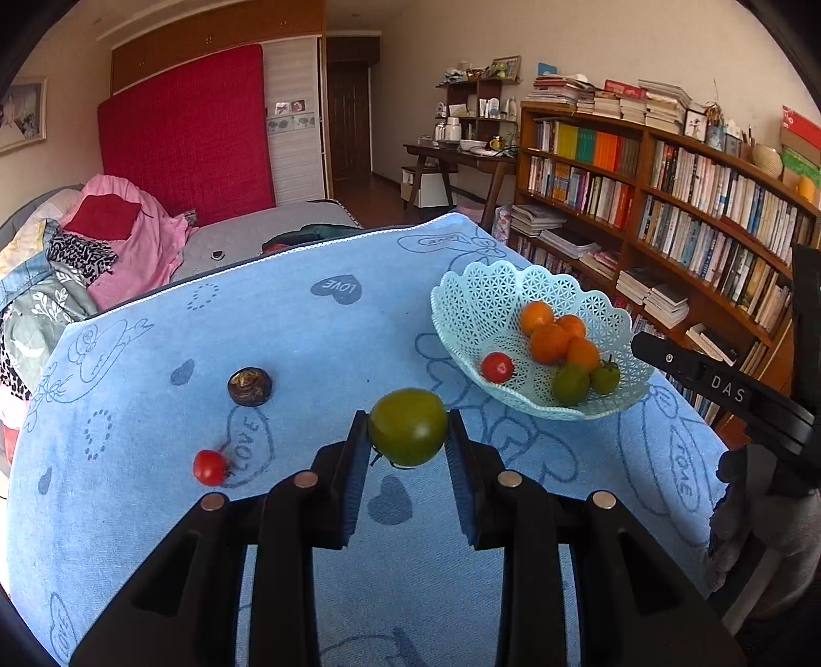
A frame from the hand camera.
Q: Would the green tomato seen at x=409, y=420 go between two walls 0.071 m apart?
A: Yes.
Q: From the camera's point of view, which is nearer: the green tomato seen at x=409, y=420 or the basket?
A: The green tomato.
